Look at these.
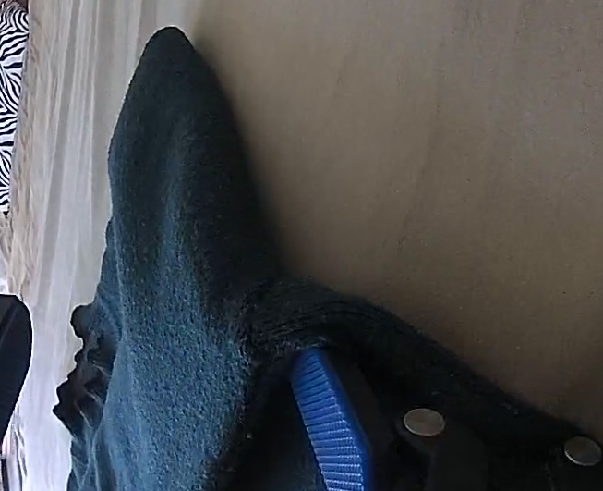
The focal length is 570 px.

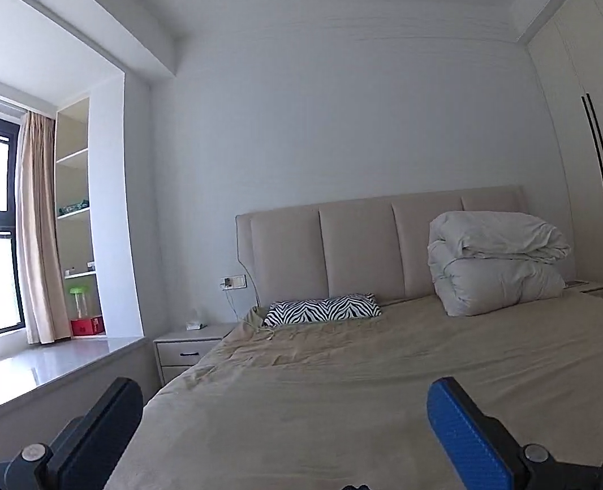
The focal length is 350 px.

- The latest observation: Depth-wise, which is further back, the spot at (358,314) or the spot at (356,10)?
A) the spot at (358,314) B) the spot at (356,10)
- B)
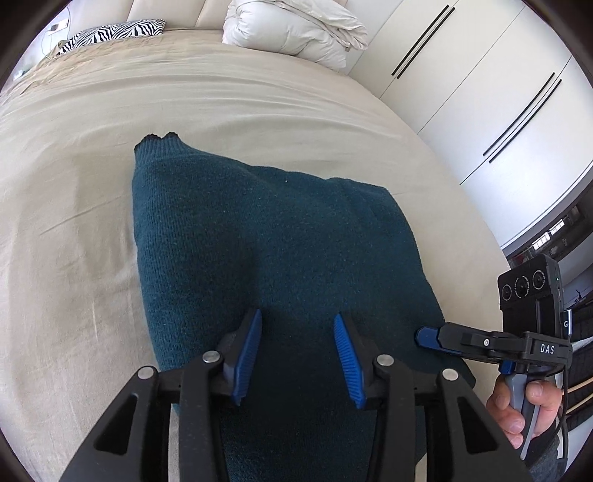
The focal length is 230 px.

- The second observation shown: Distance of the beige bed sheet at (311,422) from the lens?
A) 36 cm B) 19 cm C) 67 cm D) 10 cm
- C)
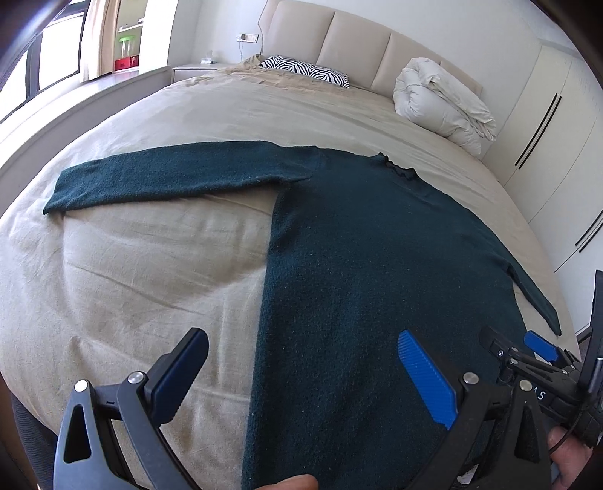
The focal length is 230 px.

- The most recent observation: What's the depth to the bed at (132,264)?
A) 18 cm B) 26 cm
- A)
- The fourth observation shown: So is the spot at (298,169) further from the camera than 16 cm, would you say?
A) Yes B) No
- A)
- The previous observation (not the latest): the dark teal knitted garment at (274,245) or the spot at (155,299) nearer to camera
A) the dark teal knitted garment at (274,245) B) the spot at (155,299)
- B)
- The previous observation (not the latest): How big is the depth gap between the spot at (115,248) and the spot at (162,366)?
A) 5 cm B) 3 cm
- B)
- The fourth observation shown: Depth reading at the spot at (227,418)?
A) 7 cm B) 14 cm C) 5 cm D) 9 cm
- B)
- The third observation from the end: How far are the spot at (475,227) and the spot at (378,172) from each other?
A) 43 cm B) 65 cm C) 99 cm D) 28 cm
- C)
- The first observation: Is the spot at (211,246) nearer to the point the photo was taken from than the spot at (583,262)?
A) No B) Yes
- A)
